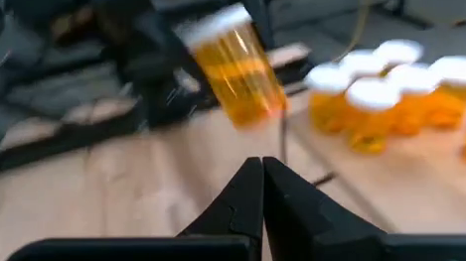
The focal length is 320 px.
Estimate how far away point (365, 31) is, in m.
3.026
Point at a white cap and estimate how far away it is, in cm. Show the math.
Position in the image: (373, 94)
Edge pixels: (347, 94), (399, 94)
Apparent span = 399 - 347 = 52 px
Actual span ≈ 4.8 cm
Distance = focal length × actual span / apparent span = 320 × 4.8 / 52 = 29.5 cm
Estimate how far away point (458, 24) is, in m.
2.904
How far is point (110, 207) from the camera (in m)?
0.513
